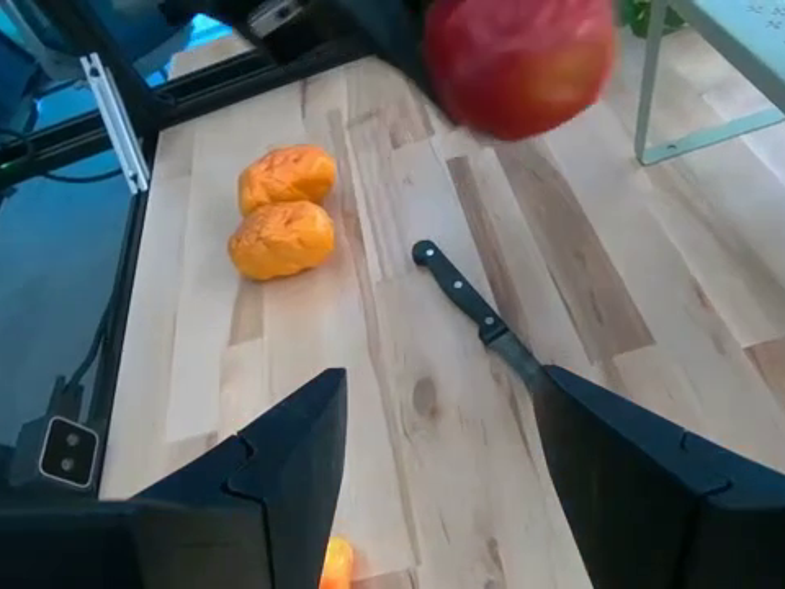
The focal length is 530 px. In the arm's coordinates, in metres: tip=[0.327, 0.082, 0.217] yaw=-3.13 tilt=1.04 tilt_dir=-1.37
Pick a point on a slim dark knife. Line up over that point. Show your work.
Slim dark knife: pixel (499, 337)
Going straight down, the gripper lands at: (554, 577)
Offset right in the picture ≈ -0.010 m
Offset up in the picture ≈ 0.146 m
Picture right, in the arm's axes = (cos(yaw), sin(yaw)) = (cos(-3.13), sin(-3.13)) = (-1.000, -0.012)
Picture up, in the arm's axes = (-sin(yaw), cos(yaw)) = (0.012, -1.000)
Move = offset right · picture right + offset up · picture up = -0.010 · (-1.000, -0.012) + 0.146 · (0.012, -1.000) = (0.012, -0.146) m
Target = tip + move = (0.327, 0.082) + (0.012, -0.146) = (0.339, -0.064) m
Distance to move = √(0.012² + (-0.146)²) = 0.146 m
Lined up to begin with (within 0.02 m)? 0.146 ≥ 0.02, so no
